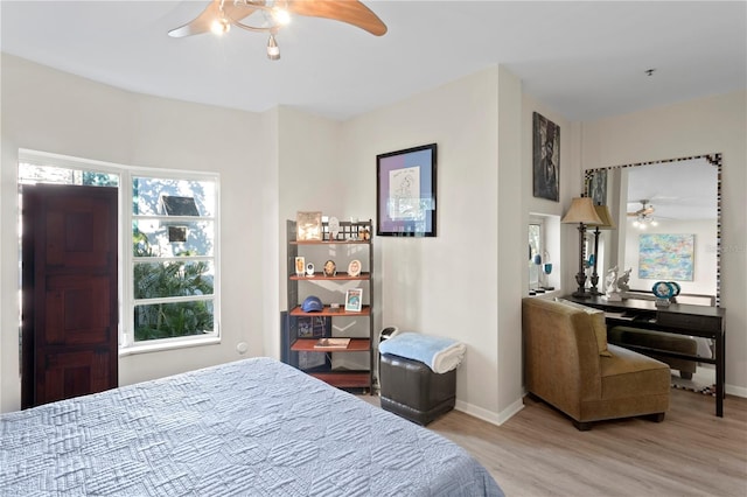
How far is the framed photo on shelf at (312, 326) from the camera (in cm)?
355.3
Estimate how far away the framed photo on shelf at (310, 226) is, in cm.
327.5
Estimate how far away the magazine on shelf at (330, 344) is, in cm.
331.6
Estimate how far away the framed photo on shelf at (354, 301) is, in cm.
328.9
